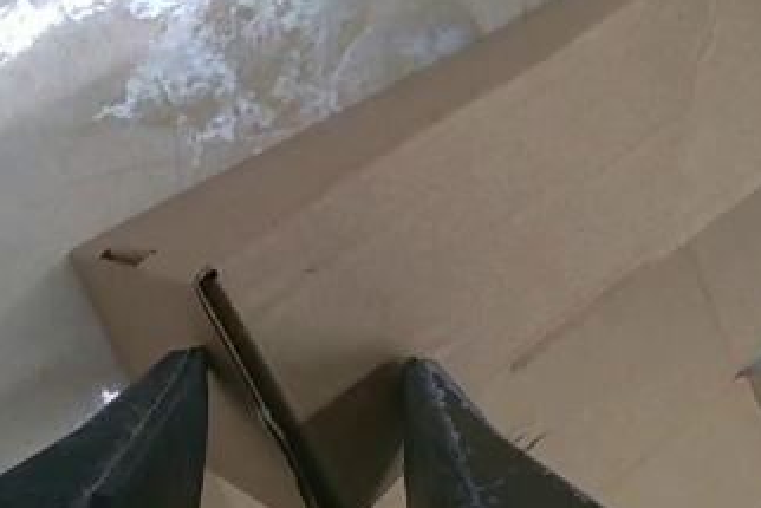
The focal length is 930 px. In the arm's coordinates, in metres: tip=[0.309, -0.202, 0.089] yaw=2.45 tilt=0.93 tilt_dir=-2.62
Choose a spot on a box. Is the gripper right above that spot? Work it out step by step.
Box: pixel (445, 223)
Going straight down, the gripper lands at: (302, 372)
Error right in the image ≈ 0.019 m
Error up in the image ≈ 0.024 m
Image right, in the arm's axes = (cos(yaw), sin(yaw)) = (cos(2.45), sin(2.45)) = (-0.770, 0.638)
Image up, in the arm's axes = (-sin(yaw), cos(yaw)) = (-0.638, -0.770)
Move = error right * image right + error up * image up = 0.019 * (-0.770, 0.638) + 0.024 * (-0.638, -0.770) = (-0.030, -0.006) m
Goal = tip + move = (0.309, -0.202) + (-0.030, -0.006) = (0.279, -0.208) m
Distance to move = sqrt((-0.030)^2 + (-0.006)^2) = 0.031 m
Lined up (within 0.02 m)? 0.031 >= 0.02, so no
